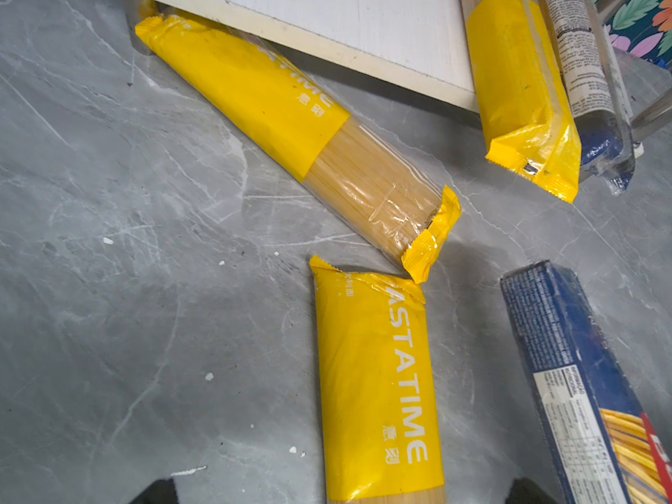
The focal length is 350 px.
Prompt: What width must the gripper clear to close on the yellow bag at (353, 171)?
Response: 6.4 cm.

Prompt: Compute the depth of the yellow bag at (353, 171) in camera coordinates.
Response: 27.1 cm.

